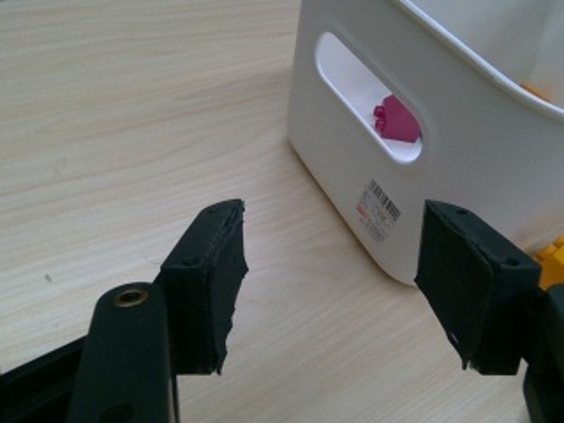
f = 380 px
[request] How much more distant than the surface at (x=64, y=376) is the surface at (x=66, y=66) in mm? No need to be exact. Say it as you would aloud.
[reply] two hundred fifty millimetres
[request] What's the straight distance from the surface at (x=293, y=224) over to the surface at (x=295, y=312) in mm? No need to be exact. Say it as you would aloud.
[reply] sixty millimetres
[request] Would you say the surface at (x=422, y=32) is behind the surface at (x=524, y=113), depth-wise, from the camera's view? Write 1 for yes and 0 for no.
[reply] 1
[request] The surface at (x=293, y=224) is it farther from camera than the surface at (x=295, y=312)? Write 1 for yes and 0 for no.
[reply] 1
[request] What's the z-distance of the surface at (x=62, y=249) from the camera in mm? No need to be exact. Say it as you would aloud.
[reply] two hundred twenty-seven millimetres
